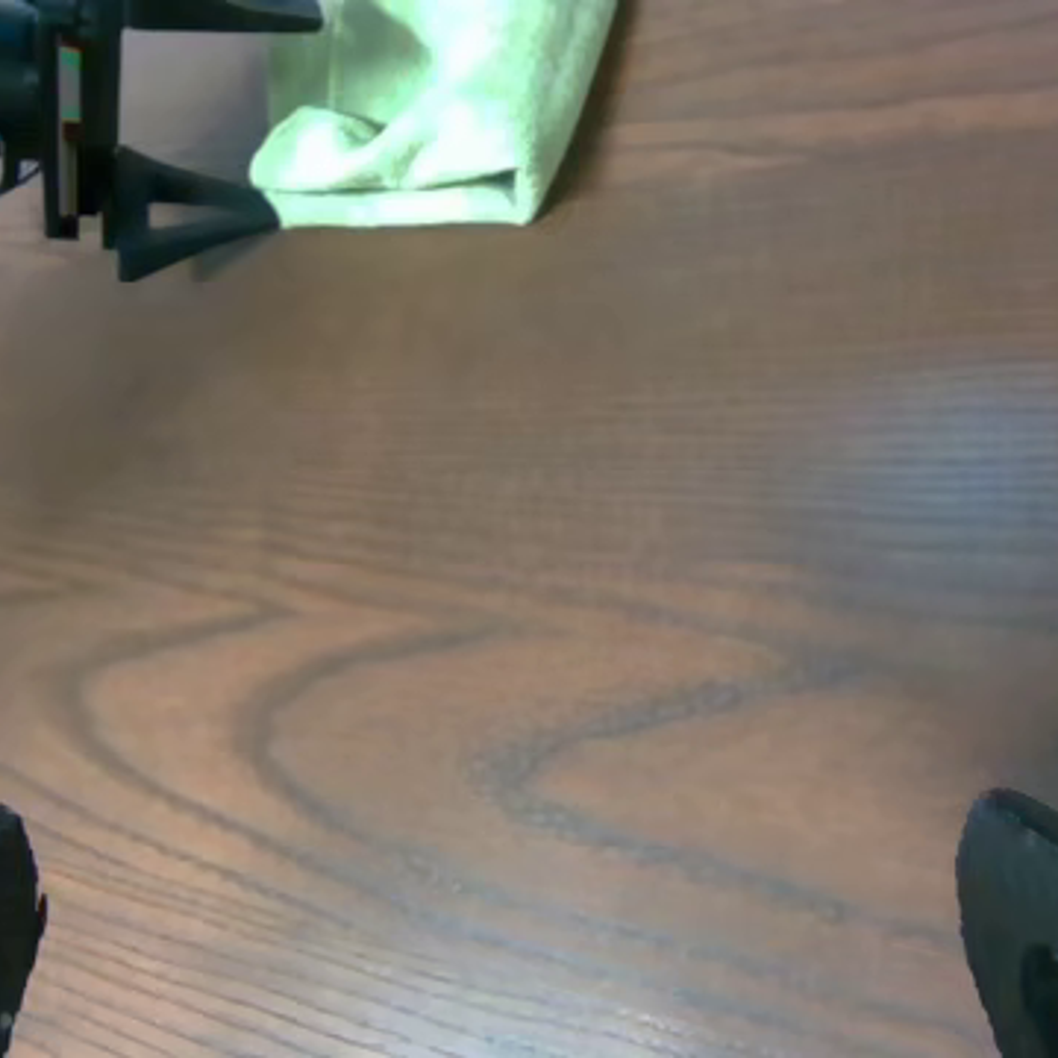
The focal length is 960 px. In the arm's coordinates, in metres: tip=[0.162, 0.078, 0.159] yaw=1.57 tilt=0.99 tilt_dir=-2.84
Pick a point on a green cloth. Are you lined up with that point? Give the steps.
Green cloth: pixel (430, 92)
Going straight down, the gripper lands at: (766, 971)
Gap right in the image ≈ -0.079 m
Gap up in the image ≈ 0.312 m
Image right, in the arm's axes = (cos(yaw), sin(yaw)) = (cos(1.57), sin(1.57)) = (0.001, 1.000)
Image up, in the arm's axes = (-sin(yaw), cos(yaw)) = (-1.000, 0.001)
Move = gap right × image right + gap up × image up = -0.079 × (0.001, 1.000) + 0.312 × (-1.000, 0.001) = (-0.312, -0.079) m
New position = tip + move = (0.162, 0.078) + (-0.312, -0.079) = (-0.150, -0.001) m
Length of the move = √((-0.312)² + (-0.079)²) = 0.322 m
Lined up (within 0.02 m)? 0.322 ≥ 0.02, so no
